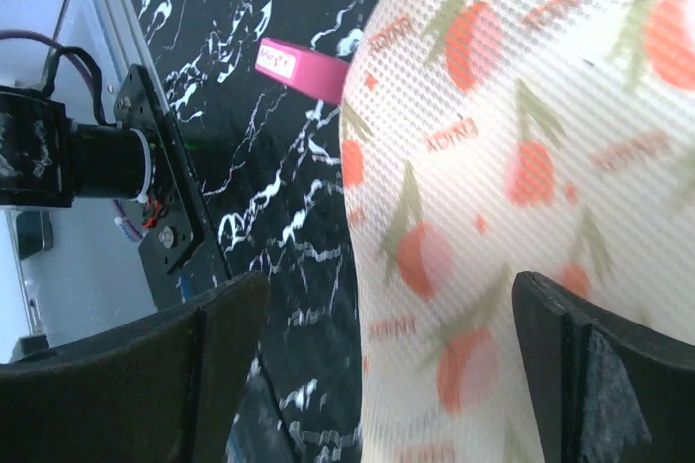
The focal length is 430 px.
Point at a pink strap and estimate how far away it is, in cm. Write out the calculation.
Pixel: (305, 69)
Edges: (295, 88), (308, 50)
Size in the image = sqrt((308 - 295)^2 + (88 - 50)^2) = 40 px
Actual size ≈ 1.8 cm
Distance = focal length * actual size / size in the image = 430 * 1.8 / 40 = 19.4 cm
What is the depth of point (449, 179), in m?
0.171
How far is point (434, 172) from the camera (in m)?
0.173
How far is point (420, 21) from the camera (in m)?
0.167
